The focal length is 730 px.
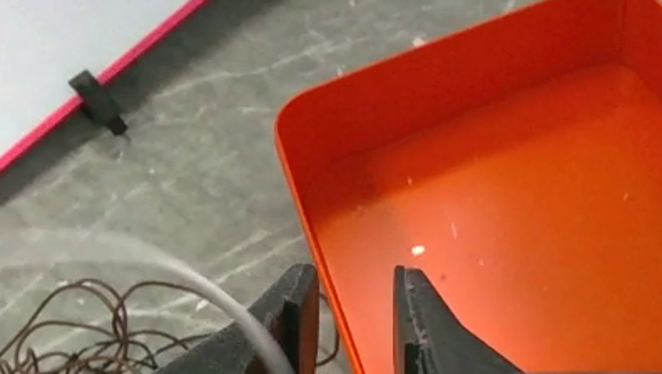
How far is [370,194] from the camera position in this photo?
35.9 cm

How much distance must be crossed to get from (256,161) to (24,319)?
0.140 m

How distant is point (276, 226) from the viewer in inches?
14.37

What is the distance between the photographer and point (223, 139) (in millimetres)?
410

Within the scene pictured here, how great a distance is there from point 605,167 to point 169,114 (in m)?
0.247

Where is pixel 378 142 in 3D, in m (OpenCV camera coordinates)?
(0.025, -0.023, 0.373)

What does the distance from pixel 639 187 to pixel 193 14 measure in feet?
0.994

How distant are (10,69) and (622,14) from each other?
32.8 centimetres

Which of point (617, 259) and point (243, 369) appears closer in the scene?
point (243, 369)

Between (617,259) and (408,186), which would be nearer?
(617,259)

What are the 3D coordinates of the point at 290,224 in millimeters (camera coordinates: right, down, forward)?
(-20, 19, 363)

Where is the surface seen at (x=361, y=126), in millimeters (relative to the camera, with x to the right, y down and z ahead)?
(16, -30, 360)

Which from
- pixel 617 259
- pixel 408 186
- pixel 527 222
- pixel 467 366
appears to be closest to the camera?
pixel 467 366

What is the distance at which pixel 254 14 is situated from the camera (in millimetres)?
470

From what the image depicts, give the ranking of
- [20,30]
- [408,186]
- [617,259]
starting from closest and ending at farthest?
1. [617,259]
2. [408,186]
3. [20,30]

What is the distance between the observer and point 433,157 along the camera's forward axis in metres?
0.363

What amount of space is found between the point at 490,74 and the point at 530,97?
2.9 cm

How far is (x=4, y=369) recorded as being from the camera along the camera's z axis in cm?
34.9

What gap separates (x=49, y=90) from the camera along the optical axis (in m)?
0.419

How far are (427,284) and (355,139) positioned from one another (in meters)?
0.243

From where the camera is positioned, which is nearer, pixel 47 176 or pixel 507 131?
pixel 507 131

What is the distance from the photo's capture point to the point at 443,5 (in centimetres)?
43.3

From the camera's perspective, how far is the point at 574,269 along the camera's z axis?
1.011ft
